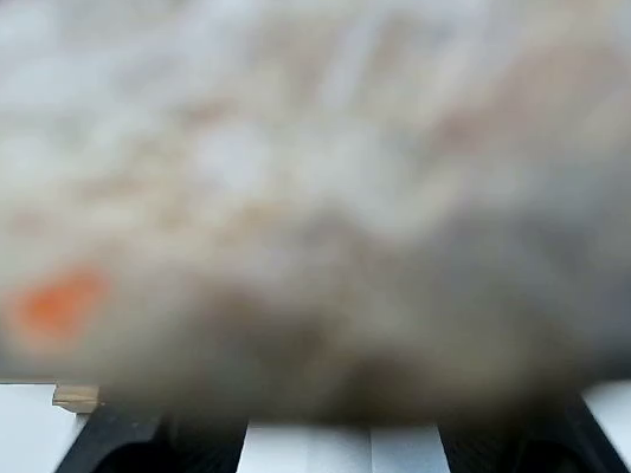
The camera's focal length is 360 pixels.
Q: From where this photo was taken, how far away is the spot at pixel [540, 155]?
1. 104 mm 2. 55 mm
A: 2. 55 mm
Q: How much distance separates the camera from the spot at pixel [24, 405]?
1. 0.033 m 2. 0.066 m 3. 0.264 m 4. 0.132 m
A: 3. 0.264 m
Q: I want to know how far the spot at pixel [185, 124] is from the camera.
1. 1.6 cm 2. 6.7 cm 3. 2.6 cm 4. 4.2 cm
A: 2. 6.7 cm
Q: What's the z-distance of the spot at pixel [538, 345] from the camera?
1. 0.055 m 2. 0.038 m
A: 1. 0.055 m
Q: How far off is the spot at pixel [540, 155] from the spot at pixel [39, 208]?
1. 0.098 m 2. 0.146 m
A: 1. 0.098 m
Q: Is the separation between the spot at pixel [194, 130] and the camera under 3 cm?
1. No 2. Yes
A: 1. No
